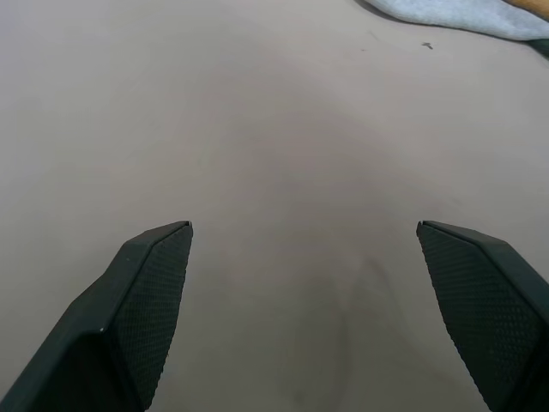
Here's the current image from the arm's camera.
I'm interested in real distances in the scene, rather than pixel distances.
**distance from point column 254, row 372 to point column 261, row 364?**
0.3 cm.

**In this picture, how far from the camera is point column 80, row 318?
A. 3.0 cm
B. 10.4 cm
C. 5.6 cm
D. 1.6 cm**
C. 5.6 cm

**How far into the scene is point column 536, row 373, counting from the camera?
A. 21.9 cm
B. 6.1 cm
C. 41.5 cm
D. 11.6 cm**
B. 6.1 cm

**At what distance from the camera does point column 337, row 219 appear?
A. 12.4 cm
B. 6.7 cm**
A. 12.4 cm

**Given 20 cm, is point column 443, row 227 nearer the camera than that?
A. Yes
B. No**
A. Yes

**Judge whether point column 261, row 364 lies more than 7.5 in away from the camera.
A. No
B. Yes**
A. No

